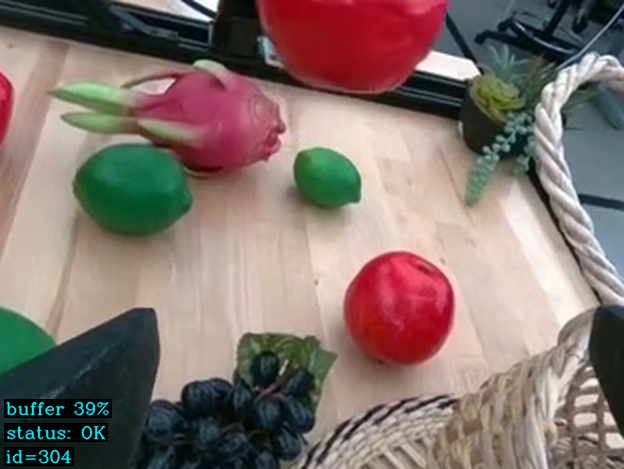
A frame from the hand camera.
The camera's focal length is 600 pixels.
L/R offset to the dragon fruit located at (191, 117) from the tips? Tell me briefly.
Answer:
Roughly 11.2 cm to the left.
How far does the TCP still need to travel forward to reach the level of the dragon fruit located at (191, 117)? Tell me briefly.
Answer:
Roughly 38.9 cm ahead of the tips.
